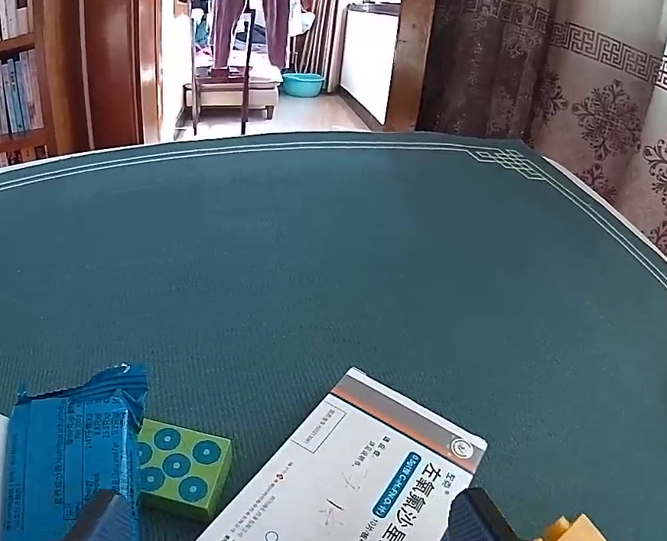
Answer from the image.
What distance separates the box at 333,521 from the camera (inches)?
Answer: 5.2
camera to the green tile distance pls
(in inches)
Answer: 5.6
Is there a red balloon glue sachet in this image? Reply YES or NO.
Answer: NO.
Tell me which of the point at 645,378 and the point at 323,72 sits nearer to the lens.
Answer: point at 645,378
How far is the point at 639,171 from me, looking through this camera (inches)?
Answer: 21.7
